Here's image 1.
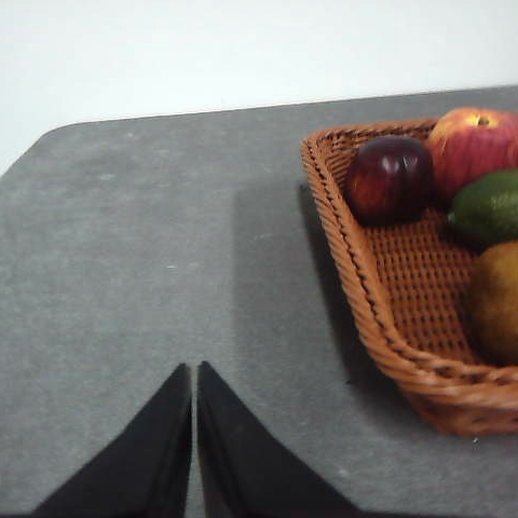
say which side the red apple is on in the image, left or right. Right
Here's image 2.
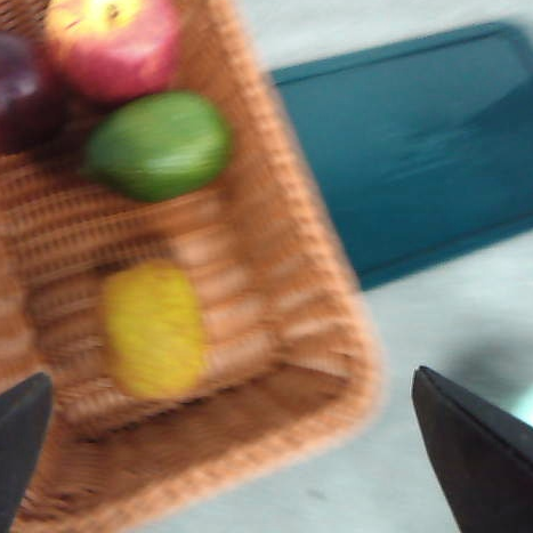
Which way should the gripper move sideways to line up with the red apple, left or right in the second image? Left
